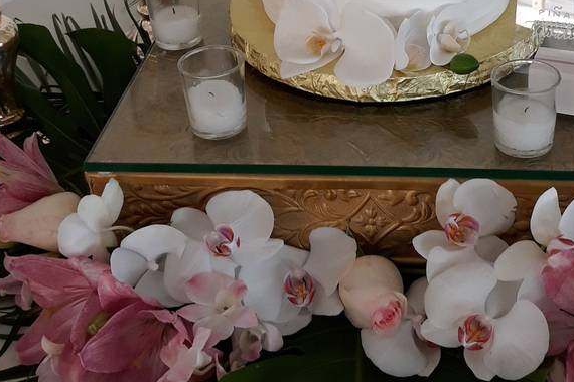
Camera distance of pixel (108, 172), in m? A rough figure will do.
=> 1.2 m
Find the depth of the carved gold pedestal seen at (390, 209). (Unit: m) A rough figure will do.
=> 1.2 m
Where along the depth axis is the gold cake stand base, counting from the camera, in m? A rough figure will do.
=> 1.2 m
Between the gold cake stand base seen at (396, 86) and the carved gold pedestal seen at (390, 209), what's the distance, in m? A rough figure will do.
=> 0.1 m
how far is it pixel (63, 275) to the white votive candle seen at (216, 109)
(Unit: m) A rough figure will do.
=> 0.2 m
